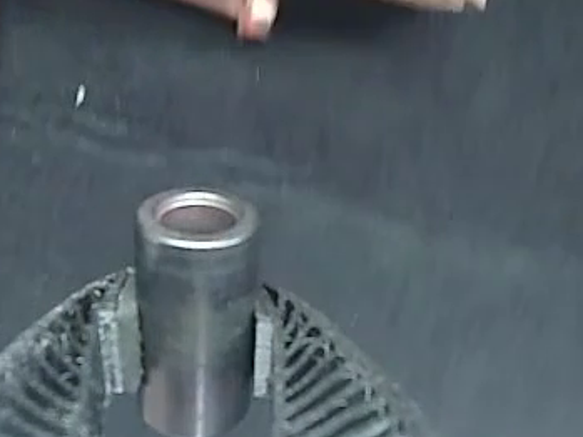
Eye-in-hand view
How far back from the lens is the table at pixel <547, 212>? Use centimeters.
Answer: 25.1 cm
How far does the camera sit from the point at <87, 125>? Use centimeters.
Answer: 23.4 cm
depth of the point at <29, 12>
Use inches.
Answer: 8.9 in
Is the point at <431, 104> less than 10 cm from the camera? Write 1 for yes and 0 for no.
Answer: 0
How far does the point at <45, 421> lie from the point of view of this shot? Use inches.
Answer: 3.7 in
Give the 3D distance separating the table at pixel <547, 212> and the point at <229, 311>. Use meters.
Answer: 0.162 m
